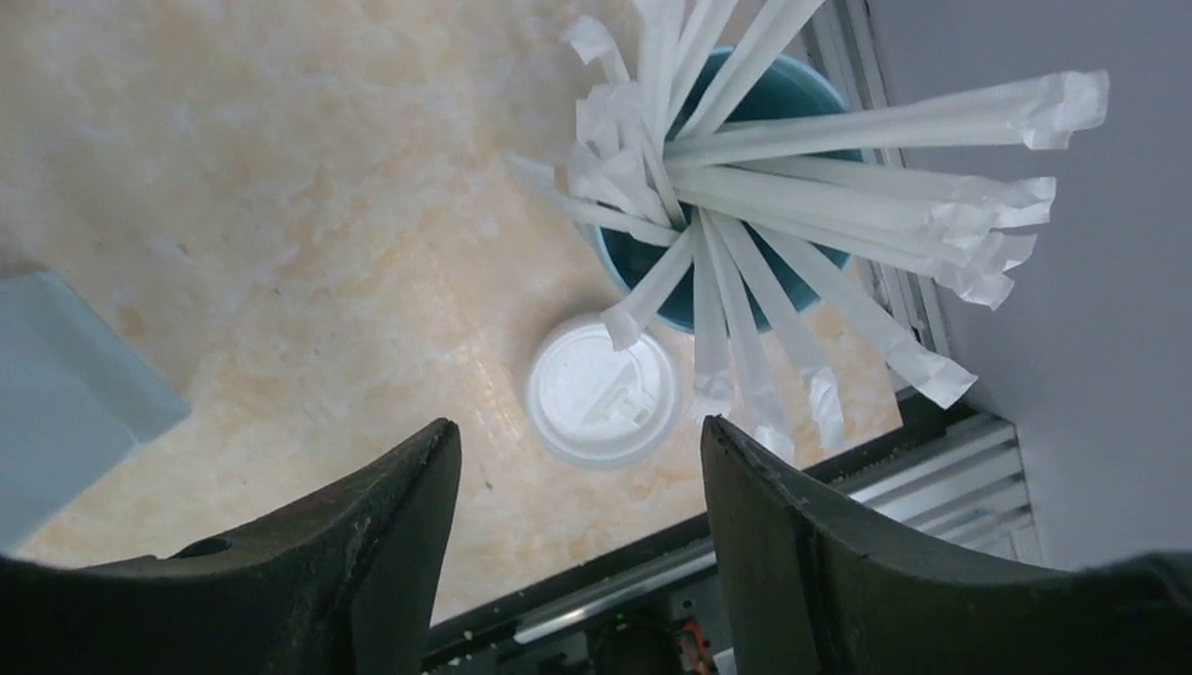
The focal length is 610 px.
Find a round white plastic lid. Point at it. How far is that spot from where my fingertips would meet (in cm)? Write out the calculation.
Where the fingertips would meet: pixel (580, 425), depth ≈ 14.9 cm
Round white plastic lid: pixel (602, 393), depth ≈ 36.9 cm
Forward = object depth - fingertip depth = 36.9 - 14.9 = 22.0 cm
Right of the fingertips ≈ 0.7 cm
Down from the fingertips ≈ 1.1 cm
Distance = sqrt(forward^2 + right^2 + down^2) = sqrt(22.0^2 + 0.7^2 + 1.1^2) = 22.0 cm
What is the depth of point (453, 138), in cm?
35.2
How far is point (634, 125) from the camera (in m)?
0.17
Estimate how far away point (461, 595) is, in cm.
43.8
